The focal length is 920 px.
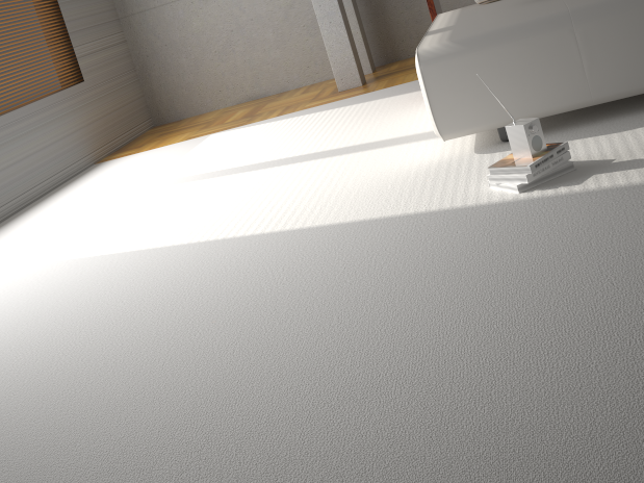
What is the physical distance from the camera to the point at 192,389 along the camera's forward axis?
103 inches

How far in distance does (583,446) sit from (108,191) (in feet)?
15.3

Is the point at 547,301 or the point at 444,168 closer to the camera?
the point at 547,301

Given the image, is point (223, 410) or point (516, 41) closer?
point (223, 410)

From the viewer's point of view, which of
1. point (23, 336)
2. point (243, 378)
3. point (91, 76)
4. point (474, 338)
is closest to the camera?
point (474, 338)

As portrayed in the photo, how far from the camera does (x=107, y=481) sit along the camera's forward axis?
7.38ft

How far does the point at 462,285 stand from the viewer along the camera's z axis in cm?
277

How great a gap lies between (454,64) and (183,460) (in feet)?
7.89

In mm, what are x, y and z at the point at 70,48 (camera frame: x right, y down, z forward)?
(-2139, -1624, 7560)

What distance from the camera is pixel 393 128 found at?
207 inches

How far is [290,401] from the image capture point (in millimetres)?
2378

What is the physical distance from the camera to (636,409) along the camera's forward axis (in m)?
1.93

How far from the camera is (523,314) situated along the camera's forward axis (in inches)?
97.4

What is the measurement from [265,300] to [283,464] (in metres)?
1.08

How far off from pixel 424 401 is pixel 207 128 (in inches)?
221

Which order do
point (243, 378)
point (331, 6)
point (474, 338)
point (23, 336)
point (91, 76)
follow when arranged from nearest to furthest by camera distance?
point (474, 338) → point (243, 378) → point (23, 336) → point (331, 6) → point (91, 76)

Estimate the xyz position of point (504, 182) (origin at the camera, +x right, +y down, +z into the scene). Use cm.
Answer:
(68, -22, 351)

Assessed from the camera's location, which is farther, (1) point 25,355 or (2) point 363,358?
(1) point 25,355

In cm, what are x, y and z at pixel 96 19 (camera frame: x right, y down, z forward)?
(-202, -198, 796)

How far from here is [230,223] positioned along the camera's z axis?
427 centimetres

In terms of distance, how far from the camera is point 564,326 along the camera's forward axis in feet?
7.70

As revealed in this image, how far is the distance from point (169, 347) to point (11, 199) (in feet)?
12.2

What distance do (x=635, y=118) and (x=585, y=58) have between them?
12.8 inches
